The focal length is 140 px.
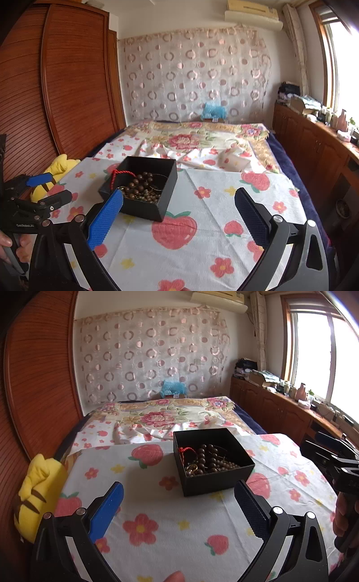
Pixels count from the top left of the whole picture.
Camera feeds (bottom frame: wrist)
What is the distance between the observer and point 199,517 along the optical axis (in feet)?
0.643

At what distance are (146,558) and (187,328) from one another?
2.255 metres

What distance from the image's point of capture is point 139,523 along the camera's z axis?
0.183 metres

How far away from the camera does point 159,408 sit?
1258mm

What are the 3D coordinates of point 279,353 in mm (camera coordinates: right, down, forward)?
(1435, -1292, 1268)

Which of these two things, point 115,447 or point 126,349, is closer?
point 115,447

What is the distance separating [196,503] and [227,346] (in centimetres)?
230.2

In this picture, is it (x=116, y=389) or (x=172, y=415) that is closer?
(x=172, y=415)

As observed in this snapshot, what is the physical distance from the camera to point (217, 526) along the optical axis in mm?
181

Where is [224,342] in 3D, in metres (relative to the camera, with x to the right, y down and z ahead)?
(0.711, -1.570, 1.641)

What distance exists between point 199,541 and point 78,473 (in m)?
0.289

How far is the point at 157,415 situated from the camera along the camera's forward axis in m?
1.148

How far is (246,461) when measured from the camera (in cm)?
23.9

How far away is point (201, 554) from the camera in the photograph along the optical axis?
145mm

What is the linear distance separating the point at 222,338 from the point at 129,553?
241.2cm

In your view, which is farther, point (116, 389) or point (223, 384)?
point (223, 384)

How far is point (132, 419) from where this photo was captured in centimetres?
109.3
